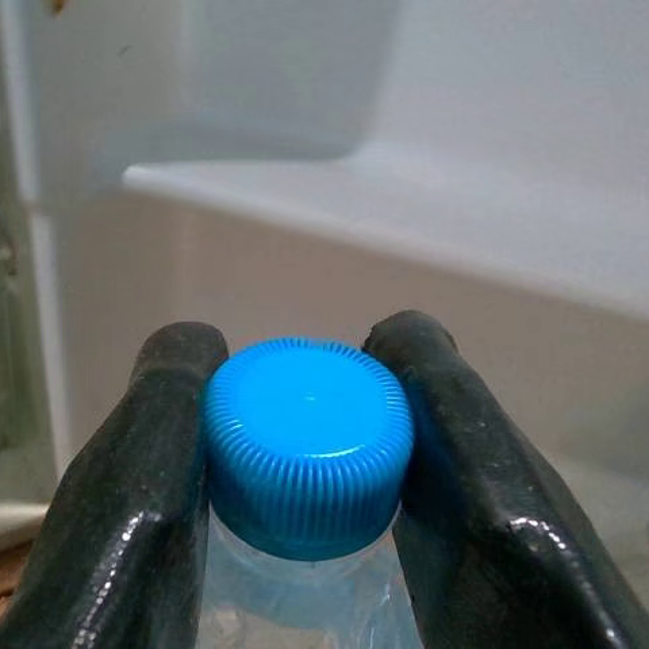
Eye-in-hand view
Edge to edge, the blue cap spans 26 millimetres.
Seen from the camera, the blue cap lies at a depth of 72 millimetres.
